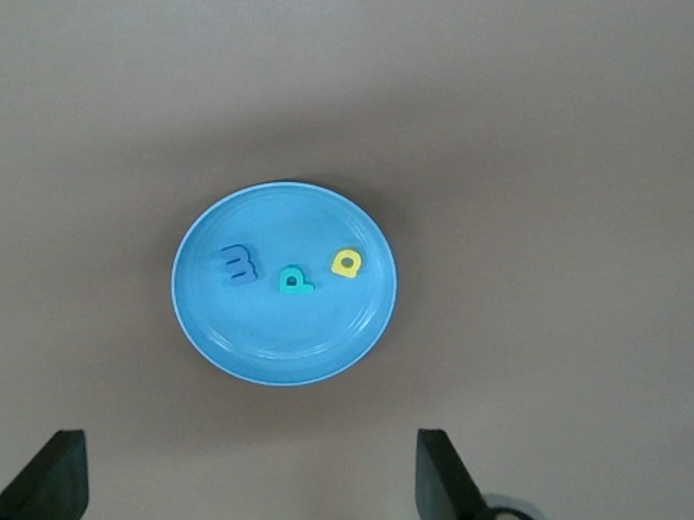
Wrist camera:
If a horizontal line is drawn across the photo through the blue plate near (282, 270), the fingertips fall below it.
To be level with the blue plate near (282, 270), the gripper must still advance 33.9 centimetres.
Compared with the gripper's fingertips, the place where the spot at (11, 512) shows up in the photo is lower.
